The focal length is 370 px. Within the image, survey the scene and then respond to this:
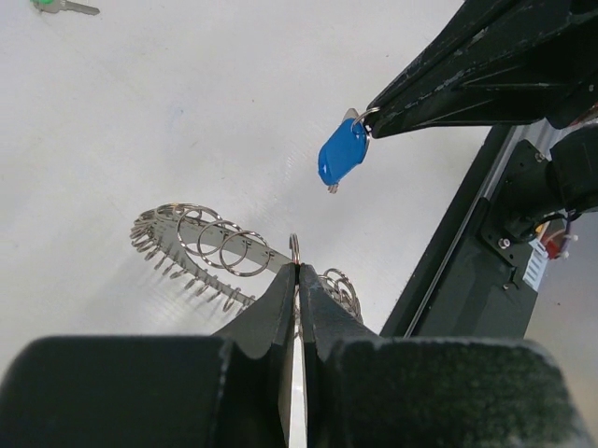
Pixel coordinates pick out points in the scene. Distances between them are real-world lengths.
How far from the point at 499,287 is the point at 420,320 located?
125mm

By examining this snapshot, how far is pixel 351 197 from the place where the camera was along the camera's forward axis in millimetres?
411

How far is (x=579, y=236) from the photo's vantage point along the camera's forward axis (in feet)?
1.759

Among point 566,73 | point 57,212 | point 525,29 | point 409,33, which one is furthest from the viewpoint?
point 409,33

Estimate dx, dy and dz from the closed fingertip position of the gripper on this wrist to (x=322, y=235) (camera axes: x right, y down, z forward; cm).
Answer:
(2.4, -1.1, 23.7)

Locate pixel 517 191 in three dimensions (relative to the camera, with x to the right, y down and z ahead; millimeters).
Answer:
(282, -50, 475)

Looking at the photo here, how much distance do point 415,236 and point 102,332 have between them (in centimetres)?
33.3

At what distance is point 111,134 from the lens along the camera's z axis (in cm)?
33.4

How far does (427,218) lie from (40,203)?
1.298ft

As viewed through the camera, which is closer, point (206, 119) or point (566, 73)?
point (566, 73)

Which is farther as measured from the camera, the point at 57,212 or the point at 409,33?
the point at 409,33

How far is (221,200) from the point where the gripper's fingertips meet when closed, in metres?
0.225

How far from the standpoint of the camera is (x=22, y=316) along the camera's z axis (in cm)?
27.6

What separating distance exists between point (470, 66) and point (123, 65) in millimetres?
337

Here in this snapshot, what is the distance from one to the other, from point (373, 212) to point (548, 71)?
27.5cm

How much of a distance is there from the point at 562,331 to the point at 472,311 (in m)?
0.153

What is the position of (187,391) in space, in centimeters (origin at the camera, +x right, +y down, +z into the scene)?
(-1.0, 1.4, 3.1)

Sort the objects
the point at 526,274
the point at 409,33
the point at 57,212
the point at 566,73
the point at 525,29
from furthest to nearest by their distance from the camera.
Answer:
1. the point at 409,33
2. the point at 526,274
3. the point at 57,212
4. the point at 566,73
5. the point at 525,29

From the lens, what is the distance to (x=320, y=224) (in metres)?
0.388

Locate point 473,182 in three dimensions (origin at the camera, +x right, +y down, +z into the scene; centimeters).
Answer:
(23.3, -6.4, 49.3)

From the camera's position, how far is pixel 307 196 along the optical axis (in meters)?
0.392

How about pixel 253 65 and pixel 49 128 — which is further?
pixel 253 65

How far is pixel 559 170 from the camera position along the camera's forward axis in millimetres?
413

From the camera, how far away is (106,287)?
301 millimetres

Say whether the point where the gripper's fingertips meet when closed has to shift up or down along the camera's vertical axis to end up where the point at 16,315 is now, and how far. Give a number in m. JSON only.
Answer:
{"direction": "down", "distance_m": 0.048}

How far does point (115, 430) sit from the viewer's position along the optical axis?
1.16 inches

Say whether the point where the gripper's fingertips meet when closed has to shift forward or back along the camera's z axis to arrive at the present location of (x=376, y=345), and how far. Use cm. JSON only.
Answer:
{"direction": "back", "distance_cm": 11.5}
